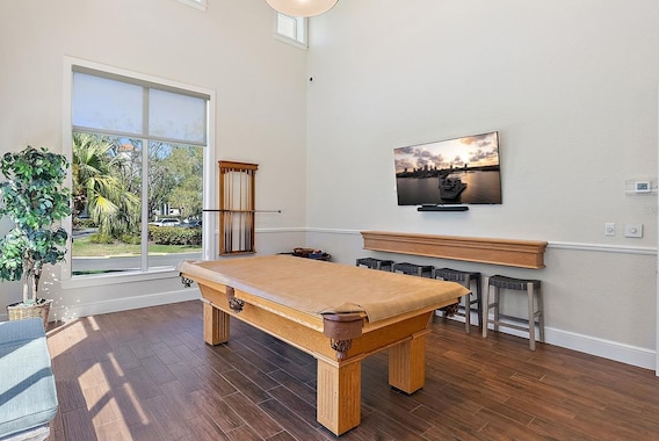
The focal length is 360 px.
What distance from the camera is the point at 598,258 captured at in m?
3.39

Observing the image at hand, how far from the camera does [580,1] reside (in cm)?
343

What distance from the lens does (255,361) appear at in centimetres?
308

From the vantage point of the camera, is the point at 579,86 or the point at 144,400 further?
the point at 579,86

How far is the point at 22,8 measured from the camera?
381 centimetres

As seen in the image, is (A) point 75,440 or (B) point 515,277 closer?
(A) point 75,440

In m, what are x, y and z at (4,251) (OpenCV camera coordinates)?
(-3.17, 0.30, 3.37)

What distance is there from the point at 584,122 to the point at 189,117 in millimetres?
4849

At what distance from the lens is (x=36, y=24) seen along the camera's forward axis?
391 cm

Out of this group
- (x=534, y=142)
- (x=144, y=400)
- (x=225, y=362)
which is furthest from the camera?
(x=534, y=142)

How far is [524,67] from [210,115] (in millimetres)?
4155

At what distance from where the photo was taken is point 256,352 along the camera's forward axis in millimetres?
3269

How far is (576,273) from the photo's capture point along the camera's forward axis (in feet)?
11.6

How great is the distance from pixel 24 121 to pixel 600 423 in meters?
5.83

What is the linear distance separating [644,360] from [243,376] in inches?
131

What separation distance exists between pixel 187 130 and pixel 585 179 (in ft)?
16.2

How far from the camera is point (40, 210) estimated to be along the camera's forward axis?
11.4 feet

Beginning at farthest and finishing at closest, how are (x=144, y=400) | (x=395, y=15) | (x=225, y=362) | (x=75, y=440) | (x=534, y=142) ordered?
(x=395, y=15), (x=534, y=142), (x=225, y=362), (x=144, y=400), (x=75, y=440)

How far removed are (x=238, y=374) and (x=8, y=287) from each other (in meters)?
3.00

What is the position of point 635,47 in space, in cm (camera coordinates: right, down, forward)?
(261, -149, 315)

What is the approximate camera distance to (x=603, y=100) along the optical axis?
3318mm

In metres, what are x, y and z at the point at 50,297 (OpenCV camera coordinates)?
(-3.25, 0.90, 4.07)

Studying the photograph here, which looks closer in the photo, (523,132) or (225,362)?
(225,362)
